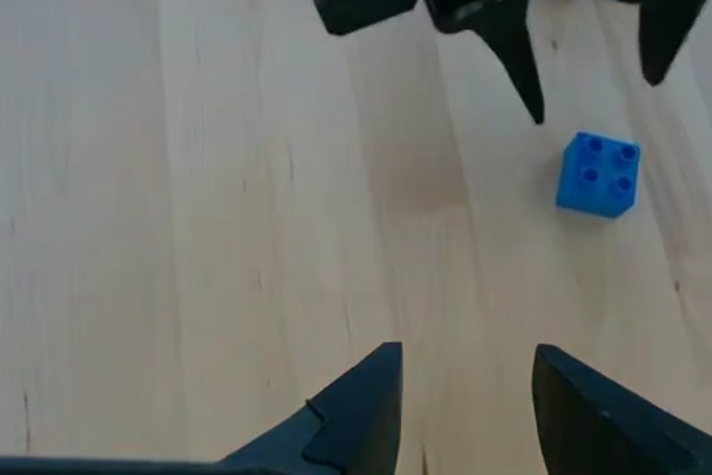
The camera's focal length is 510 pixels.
Question: Give me the width of the blue block @ (598,174), please.
1) 0.035 m
2) 0.063 m
Answer: 1)

Question: Where along the depth axis is the blue block @ (598,174), counting from the camera?
1) 0.073 m
2) 0.040 m
3) 0.241 m
4) 0.133 m
Answer: 3)

